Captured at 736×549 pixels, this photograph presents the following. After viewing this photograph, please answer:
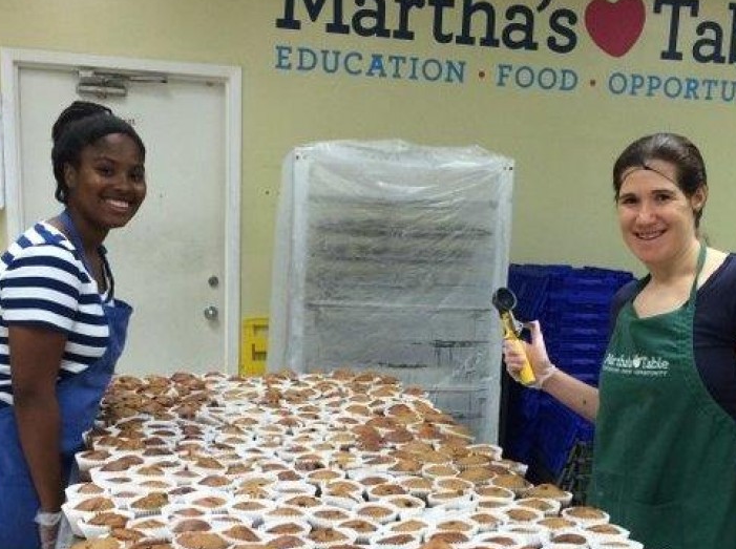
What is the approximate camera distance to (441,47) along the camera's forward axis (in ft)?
12.5

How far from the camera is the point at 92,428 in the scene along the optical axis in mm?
1801

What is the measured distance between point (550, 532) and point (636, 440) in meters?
0.34

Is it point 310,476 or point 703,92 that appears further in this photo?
point 703,92

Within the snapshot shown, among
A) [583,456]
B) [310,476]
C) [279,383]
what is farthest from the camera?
[583,456]

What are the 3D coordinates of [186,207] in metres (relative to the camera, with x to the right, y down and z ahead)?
(-0.96, -0.35, 3.79)

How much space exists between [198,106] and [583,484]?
8.59ft

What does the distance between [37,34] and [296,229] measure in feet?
5.39

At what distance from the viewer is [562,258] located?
4066 mm

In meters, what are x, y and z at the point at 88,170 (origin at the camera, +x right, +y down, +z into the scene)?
(-0.62, -0.23, 1.60)

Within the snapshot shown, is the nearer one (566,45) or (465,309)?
(465,309)

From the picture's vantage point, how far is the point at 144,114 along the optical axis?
3681 mm

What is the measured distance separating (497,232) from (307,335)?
972mm

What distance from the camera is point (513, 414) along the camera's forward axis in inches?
147

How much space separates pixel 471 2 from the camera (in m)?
3.81

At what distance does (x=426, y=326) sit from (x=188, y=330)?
139 cm

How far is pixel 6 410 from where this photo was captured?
4.92 feet

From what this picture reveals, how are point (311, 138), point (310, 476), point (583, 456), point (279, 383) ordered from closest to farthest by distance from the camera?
point (310, 476)
point (279, 383)
point (583, 456)
point (311, 138)

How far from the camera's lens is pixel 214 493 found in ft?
4.64

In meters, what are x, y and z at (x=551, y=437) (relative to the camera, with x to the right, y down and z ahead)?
(0.86, 0.77, 3.30)

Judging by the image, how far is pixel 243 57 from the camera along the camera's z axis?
3.66 metres

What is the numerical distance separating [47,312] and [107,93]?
250 cm
